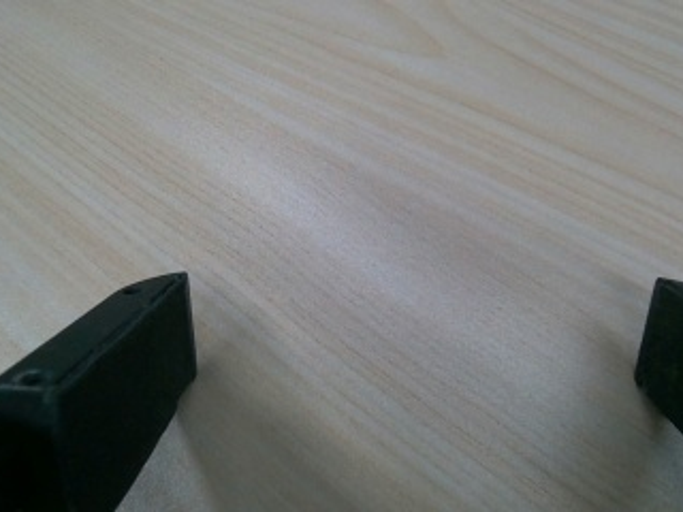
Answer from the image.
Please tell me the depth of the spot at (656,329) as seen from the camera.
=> about 3 inches
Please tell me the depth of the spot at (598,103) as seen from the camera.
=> about 5 inches
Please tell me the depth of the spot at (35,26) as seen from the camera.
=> about 6 inches
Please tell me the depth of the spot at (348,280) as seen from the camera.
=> about 4 inches
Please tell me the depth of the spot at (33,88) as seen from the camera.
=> about 6 inches
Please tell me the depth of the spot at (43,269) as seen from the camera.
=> about 5 inches
